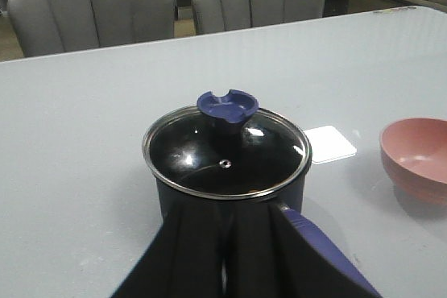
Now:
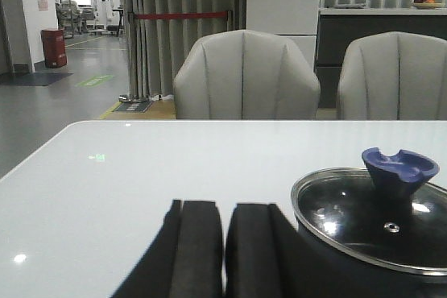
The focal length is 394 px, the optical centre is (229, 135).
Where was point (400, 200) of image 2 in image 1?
[232, 136]
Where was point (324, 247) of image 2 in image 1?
[174, 190]
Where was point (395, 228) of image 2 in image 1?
[228, 163]
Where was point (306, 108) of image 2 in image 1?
[163, 19]
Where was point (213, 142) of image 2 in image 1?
[66, 81]
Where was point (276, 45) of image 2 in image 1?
out of view
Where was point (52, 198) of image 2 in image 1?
out of view
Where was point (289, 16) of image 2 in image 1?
out of view
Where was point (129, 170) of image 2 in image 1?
out of view
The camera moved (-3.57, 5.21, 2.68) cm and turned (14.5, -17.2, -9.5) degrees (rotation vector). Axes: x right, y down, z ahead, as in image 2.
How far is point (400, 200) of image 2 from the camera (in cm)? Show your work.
In image 1: (232, 136)
Lens distortion: small
Without the rotation = (232, 136) rotated by (-14.5, 17.2, 9.5) degrees = (348, 252)
Disparity in x = 348 - 400 = -52 px
Pixels from centre = 348 - 229 = 119 px
Depth = (focal length * move right - pixels from centre * move ahead) / disparity = (394 * (-3.57) - 119 * 2.68) / (-52) = (-1406.58 - 318.92) / (-52) = -1725.5 / (-52) = 33.2 cm
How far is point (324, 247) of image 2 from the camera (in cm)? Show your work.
In image 1: (174, 190)
Lens distortion: small
Without the rotation = (174, 190) rotated by (-14.5, 17.2, 9.5) degrees = (276, 297)
Disparity in y = 297 - 247 = 50 px
Pixels from centre = 297 - 135 = 162 px
Depth = (focal length * move down - pixels from centre * move ahead) / disparity = (394 * 5.21 - 162 * 2.68) / 50 = (2052.74 - 434.16) / 50 = 1618.58 / 50 = 32.4 cm
